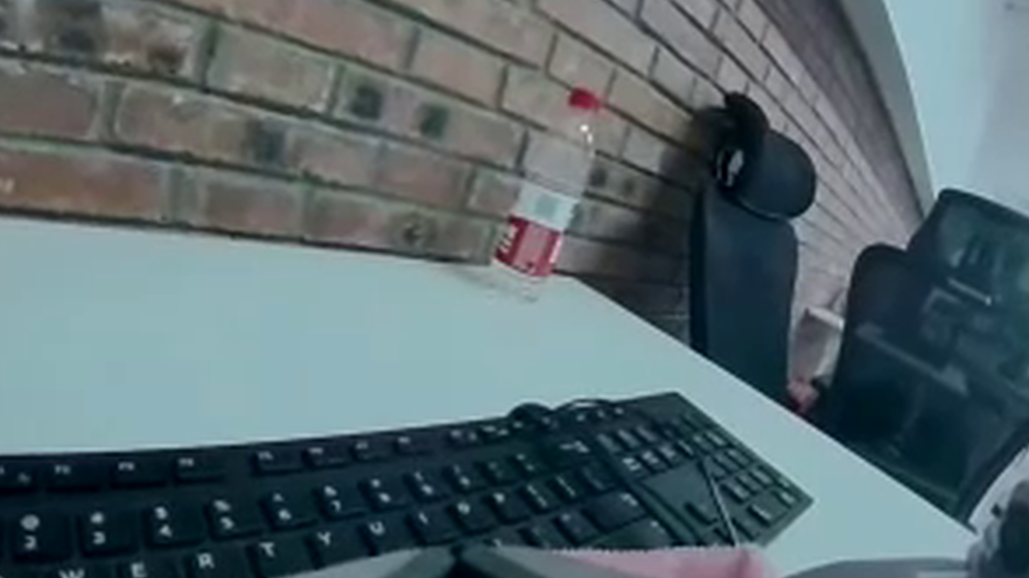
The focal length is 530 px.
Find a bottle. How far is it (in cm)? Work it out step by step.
Position in the image: (523, 257)
Opposite edges: (514, 291), (582, 89)
Apparent size = sqrt((582 - 514)^2 + (291 - 89)^2) = 213 px
Real size ≈ 21.5 cm
Distance = focal length * real size / apparent size = 530 * 21.5 / 213 = 53.5 cm
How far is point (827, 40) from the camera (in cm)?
95.9
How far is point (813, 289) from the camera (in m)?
1.567
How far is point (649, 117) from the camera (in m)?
0.715
